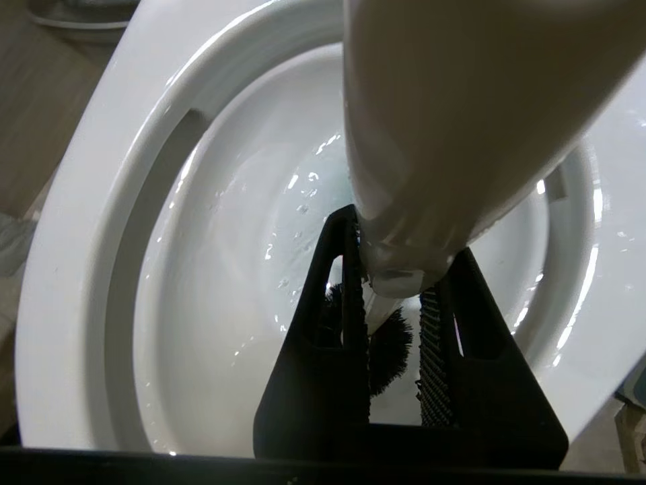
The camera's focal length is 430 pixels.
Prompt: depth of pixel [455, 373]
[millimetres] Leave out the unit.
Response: 77

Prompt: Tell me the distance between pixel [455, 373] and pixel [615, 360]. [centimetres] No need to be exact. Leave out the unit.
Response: 23

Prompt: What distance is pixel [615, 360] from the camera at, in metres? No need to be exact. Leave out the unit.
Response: 0.25

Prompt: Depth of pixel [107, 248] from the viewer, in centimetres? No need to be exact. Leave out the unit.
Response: 29

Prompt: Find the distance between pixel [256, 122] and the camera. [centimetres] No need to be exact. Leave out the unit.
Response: 36

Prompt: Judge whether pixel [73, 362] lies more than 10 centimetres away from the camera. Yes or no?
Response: Yes.

